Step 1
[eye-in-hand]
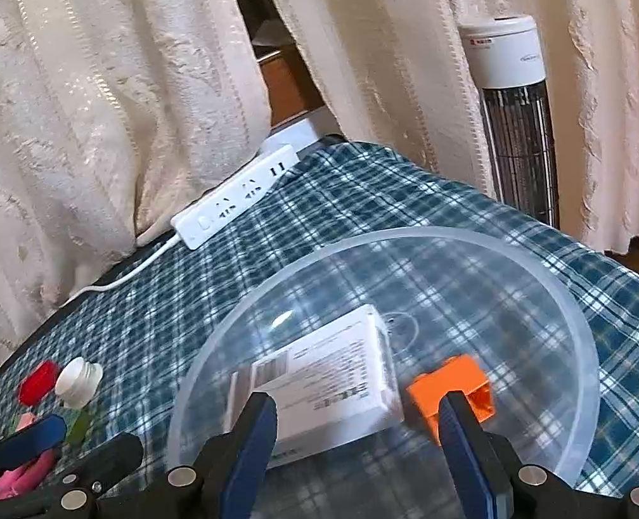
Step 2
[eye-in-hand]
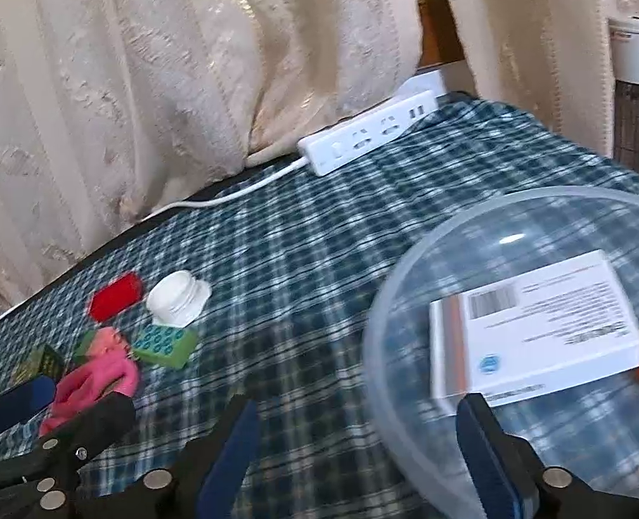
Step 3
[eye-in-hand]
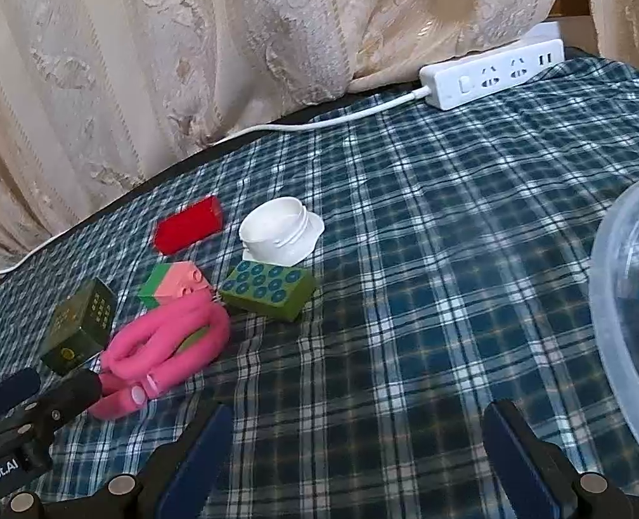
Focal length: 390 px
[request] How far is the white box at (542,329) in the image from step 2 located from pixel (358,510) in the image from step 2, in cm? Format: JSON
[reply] {"estimate_cm": 12.0}
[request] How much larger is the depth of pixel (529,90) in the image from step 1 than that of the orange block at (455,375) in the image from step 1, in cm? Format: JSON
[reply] {"estimate_cm": 31.8}
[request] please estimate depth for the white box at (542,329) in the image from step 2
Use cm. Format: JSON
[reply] {"estimate_cm": 15.6}
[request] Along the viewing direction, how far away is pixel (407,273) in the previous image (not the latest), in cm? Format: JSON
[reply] {"estimate_cm": 22.2}
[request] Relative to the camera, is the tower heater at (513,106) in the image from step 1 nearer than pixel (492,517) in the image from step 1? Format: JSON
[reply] {"estimate": false}
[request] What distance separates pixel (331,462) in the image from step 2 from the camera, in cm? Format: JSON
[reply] {"estimate_cm": 17.7}
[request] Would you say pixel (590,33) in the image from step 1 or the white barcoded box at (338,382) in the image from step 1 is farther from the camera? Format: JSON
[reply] {"estimate": "pixel (590,33) in the image from step 1"}
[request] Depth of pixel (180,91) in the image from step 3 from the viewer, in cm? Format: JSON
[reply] {"estimate_cm": 44.4}
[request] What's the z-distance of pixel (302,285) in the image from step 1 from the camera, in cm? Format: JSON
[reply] {"estimate_cm": 27.8}
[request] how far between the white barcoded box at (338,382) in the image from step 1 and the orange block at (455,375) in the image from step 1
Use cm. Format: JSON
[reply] {"estimate_cm": 5.3}
